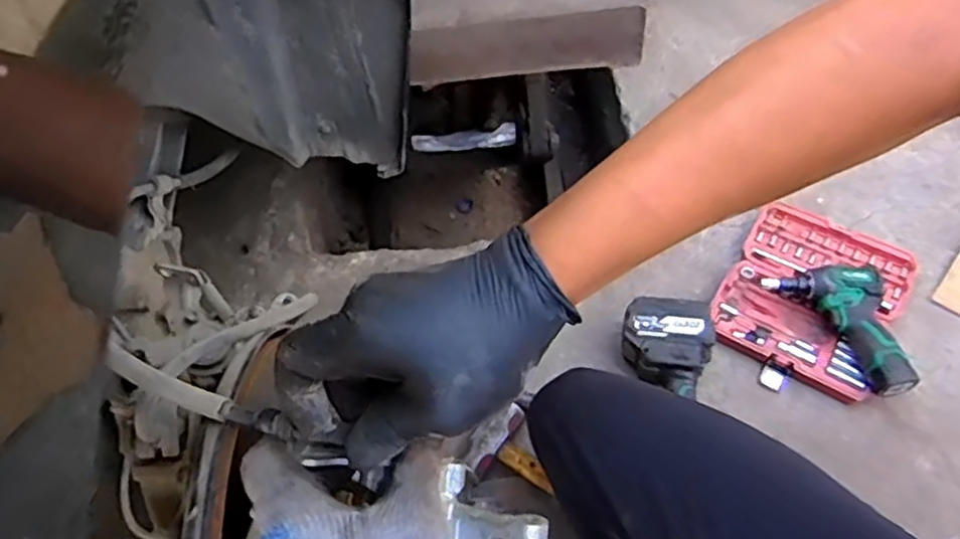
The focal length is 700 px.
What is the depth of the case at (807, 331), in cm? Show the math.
Edge pixels: (742, 245), (902, 309)
Real span across the view ≈ 27.3 cm
Span in pixels = √((902 - 742)² + (309 - 245)²) = 172 px
Depth = focal length × real span / span in pixels = 700 × 27.3 / 172 = 111.1 cm
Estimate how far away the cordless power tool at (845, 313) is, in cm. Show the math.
Edge pixels: (798, 272), (917, 384)
Real span across the view ≈ 24.1 cm
Span in pixels = √((917 - 798)² + (384 - 272)²) = 163 px
Depth = focal length × real span / span in pixels = 700 × 24.1 / 163 = 103.5 cm
